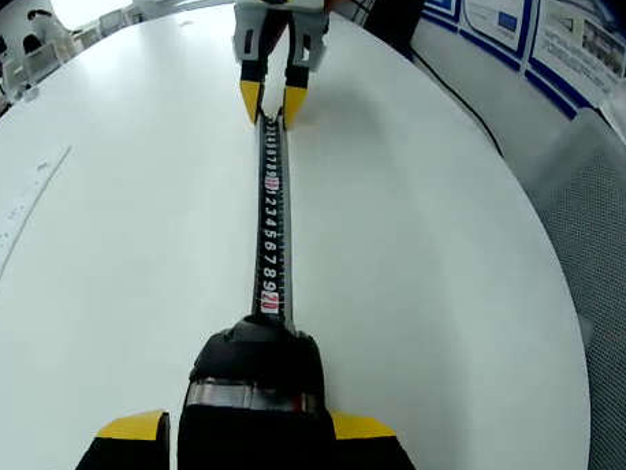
depth to point [115, 189]: 22.6 cm
true distance point [450, 249] to the black tape measure case at [252, 418]: 19.8 cm
camera range gap point [230, 53] over the black tape measure case at [252, 418]: 41.6 cm
point-to-point distance point [115, 189]–point [454, 401]: 32.2 cm
